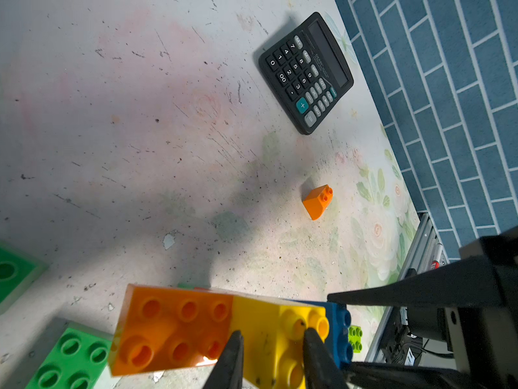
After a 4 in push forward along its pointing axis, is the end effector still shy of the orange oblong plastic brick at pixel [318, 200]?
yes
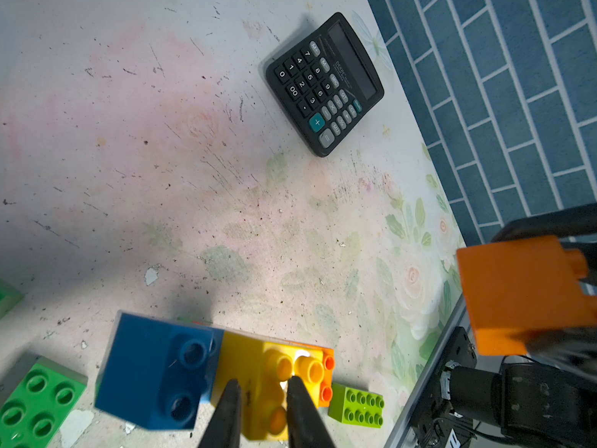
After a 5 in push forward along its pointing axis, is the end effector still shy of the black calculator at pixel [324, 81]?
yes
